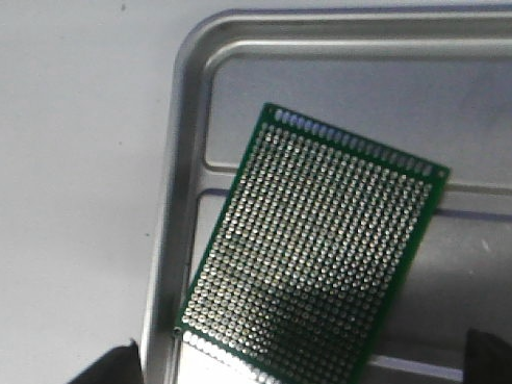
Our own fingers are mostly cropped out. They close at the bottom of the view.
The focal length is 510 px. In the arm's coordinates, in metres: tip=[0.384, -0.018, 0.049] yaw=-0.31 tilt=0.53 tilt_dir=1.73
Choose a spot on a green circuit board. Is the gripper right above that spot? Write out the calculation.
Green circuit board: at (312, 259)
Spot straight below the gripper: (338, 357)
Gap right in the picture ≈ -0.006 m
Gap up in the picture ≈ 0.029 m
Picture right, in the arm's axes = (cos(yaw), sin(yaw)) = (cos(-0.31), sin(-0.31)) = (0.952, -0.305)
Picture up, in the arm's axes = (-sin(yaw), cos(yaw)) = (0.305, 0.952)
Move = gap right · picture right + gap up · picture up = -0.006 · (0.952, -0.305) + 0.029 · (0.305, 0.952) = (0.003, 0.029) m
Goal = tip + move = (0.384, -0.018) + (0.003, 0.029) = (0.387, 0.011) m
Distance to move = √(0.003² + 0.029²) = 0.029 m
Lined up (within 0.02 m)? 0.029 ≥ 0.02, so no
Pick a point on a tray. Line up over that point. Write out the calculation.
Tray: at (187, 126)
Spot straight below the gripper: (338, 357)
Gap right in the picture ≈ -0.047 m
Gap up in the picture ≈ 0.074 m
Picture right, in the arm's axes = (cos(yaw), sin(yaw)) = (cos(-0.31), sin(-0.31)) = (0.952, -0.305)
Picture up, in the arm's axes = (-sin(yaw), cos(yaw)) = (0.305, 0.952)
Move = gap right · picture right + gap up · picture up = -0.047 · (0.952, -0.305) + 0.074 · (0.305, 0.952) = (-0.022, 0.085) m
Goal = tip + move = (0.384, -0.018) + (-0.022, 0.085) = (0.362, 0.067) m
Distance to move = √((-0.022)² + 0.085²) = 0.088 m
Already lined up (within 0.02 m)? 0.088 ≥ 0.02, so no
